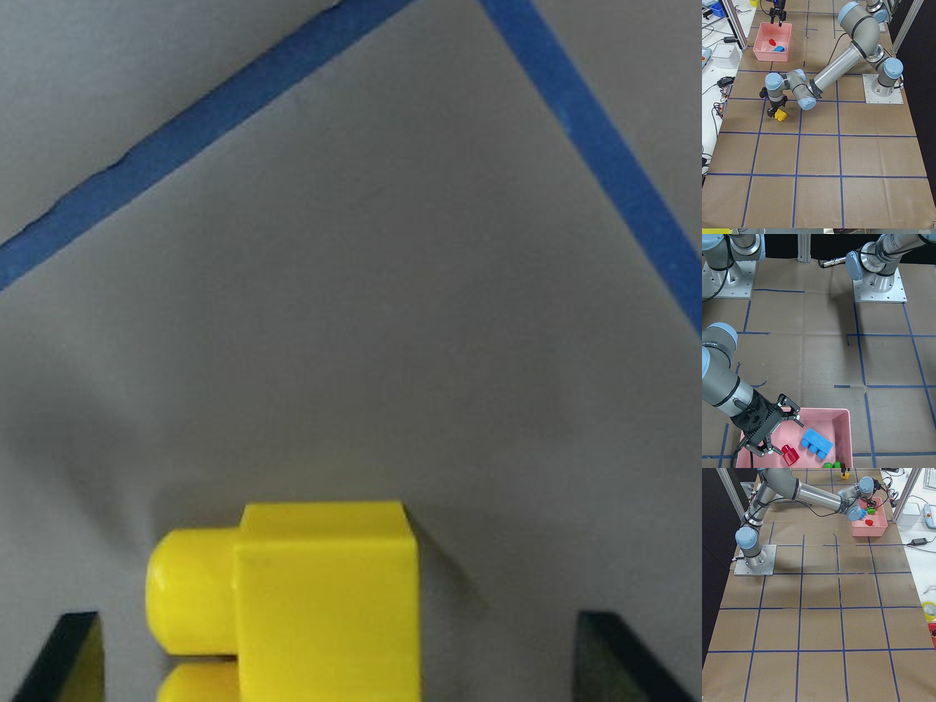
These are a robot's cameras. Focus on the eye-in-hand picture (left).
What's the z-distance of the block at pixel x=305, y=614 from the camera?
approximately 15.8 cm
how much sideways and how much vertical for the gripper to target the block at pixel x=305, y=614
left 0.8 cm / up 0.3 cm
